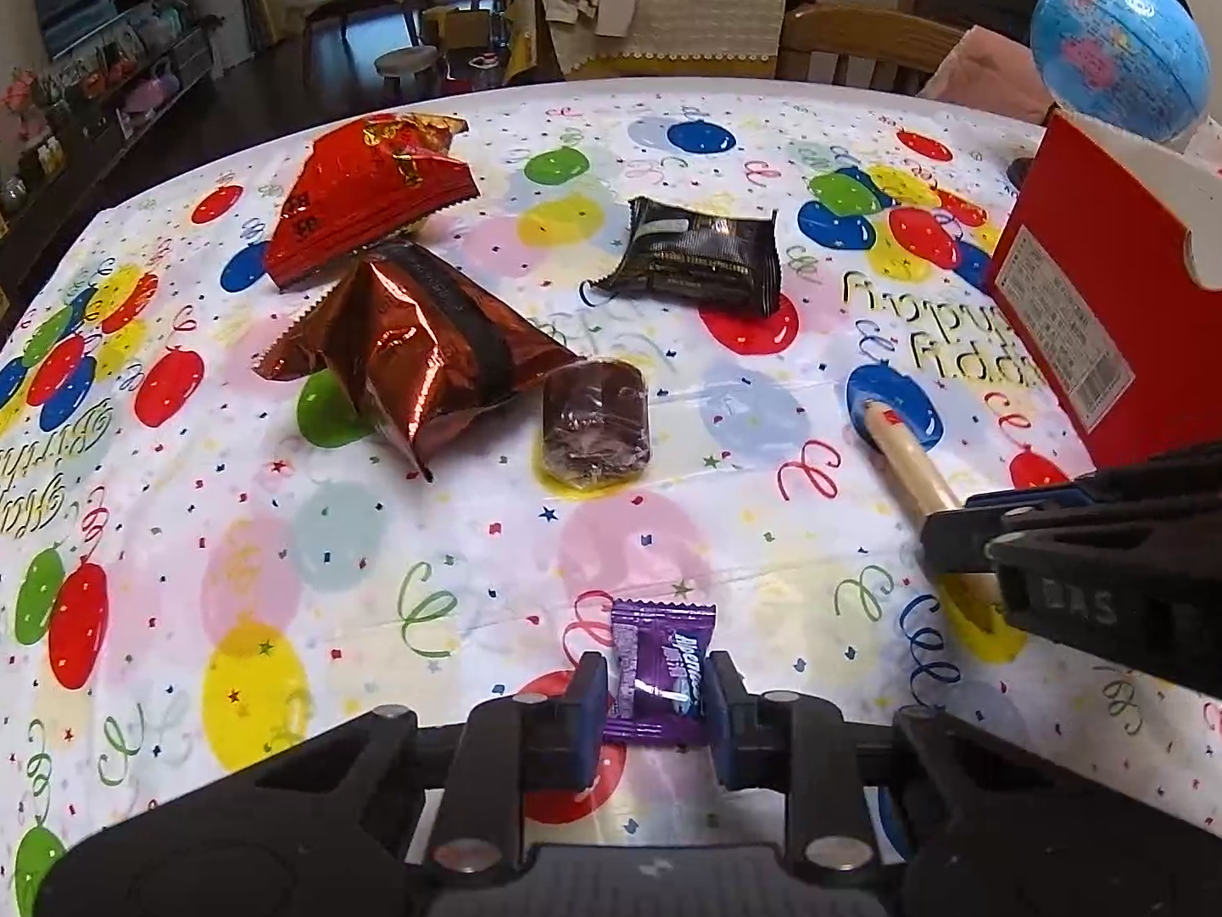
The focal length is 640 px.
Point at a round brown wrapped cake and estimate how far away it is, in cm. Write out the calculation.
Location: (595, 422)
Edges: (595, 360), (595, 489)
Size in pixels = 489 - 360 = 129 px
Real size ≈ 4.1 cm
Distance = focal length × real size / size in pixels = 640 × 4.1 / 129 = 20.3 cm
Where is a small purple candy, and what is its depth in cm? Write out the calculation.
Location: (661, 668)
Edges: (652, 746), (664, 602)
Size in pixels = √((664 - 652)² + (746 - 602)²) = 144 px
Real size ≈ 3.9 cm
Distance = focal length × real size / size in pixels = 640 × 3.9 / 144 = 17.3 cm
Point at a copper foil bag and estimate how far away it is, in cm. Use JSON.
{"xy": [424, 350], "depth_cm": 17.3}
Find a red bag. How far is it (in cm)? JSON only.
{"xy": [365, 193], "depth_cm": 23.1}
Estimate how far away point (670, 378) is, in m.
0.228
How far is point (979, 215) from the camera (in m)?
0.321
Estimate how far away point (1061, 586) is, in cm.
9.3
